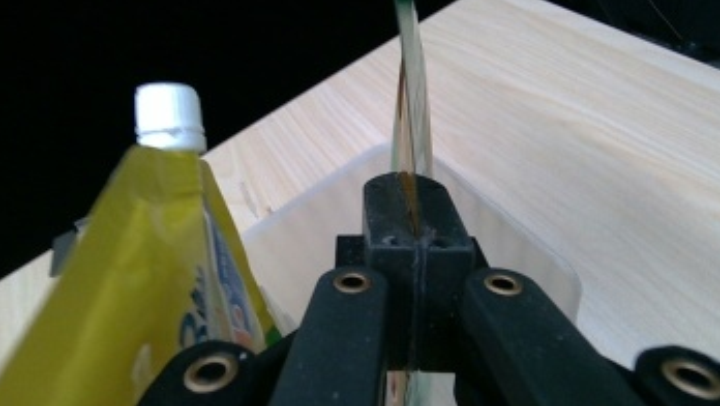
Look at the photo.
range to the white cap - 0.142 meters
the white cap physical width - 0.020 meters
